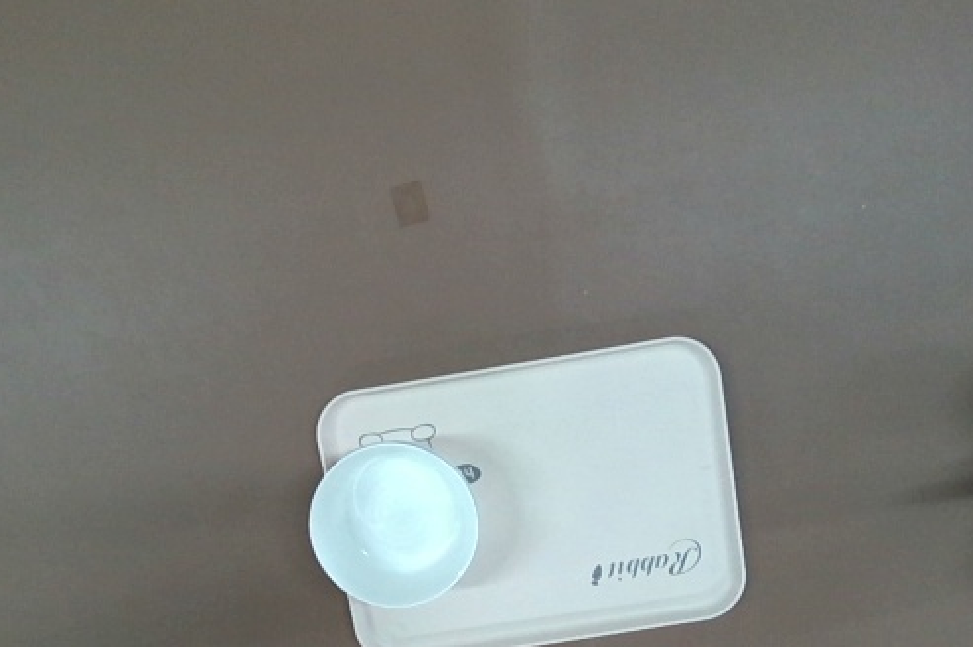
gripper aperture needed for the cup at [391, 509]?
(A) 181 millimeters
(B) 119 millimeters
(B)
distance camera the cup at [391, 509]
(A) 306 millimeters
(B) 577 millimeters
(B)
